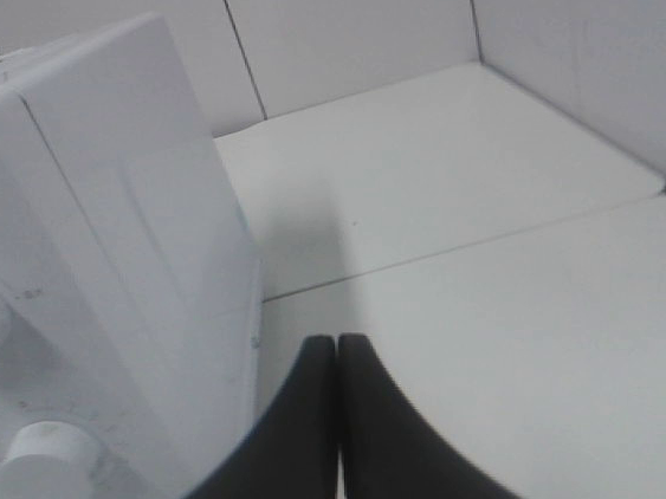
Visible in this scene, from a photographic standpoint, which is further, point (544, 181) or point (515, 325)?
point (544, 181)

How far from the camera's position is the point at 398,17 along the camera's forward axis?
0.806 m

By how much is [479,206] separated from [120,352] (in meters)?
0.400

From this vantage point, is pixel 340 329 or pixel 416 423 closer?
pixel 416 423

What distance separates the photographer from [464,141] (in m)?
0.710

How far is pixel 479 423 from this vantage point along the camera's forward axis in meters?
0.343

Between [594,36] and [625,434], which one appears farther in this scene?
[594,36]

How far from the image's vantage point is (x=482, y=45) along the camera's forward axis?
819 mm

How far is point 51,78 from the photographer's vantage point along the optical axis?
23.2 cm

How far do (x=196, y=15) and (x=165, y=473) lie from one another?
0.668 metres

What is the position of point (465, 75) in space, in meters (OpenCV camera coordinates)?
(0.197, -0.260, 0.875)

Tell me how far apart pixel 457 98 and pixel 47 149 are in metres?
0.698

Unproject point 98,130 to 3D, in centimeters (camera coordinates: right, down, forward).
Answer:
(-10.5, -5.3, 26.4)

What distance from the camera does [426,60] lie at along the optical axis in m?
0.840

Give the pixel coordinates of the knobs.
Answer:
(47,451)

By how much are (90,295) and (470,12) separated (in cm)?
73.4

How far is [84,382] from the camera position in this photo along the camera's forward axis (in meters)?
0.237

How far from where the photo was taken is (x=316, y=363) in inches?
4.07
